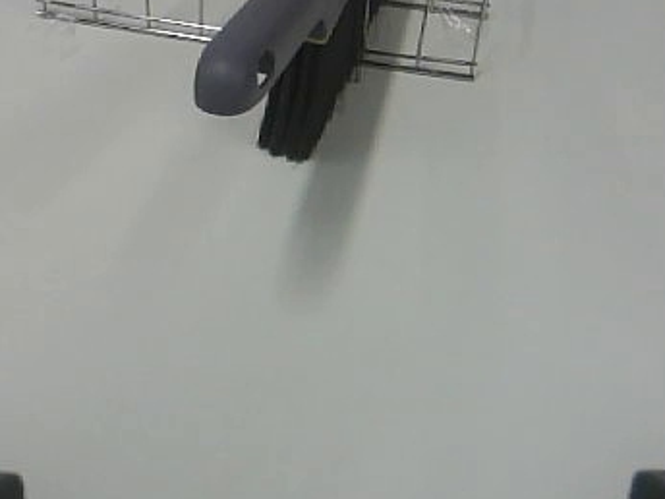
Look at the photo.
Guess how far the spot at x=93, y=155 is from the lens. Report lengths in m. 0.562 m
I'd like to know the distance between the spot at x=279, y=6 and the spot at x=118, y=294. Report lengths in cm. 16.2 cm
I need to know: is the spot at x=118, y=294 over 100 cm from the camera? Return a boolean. false
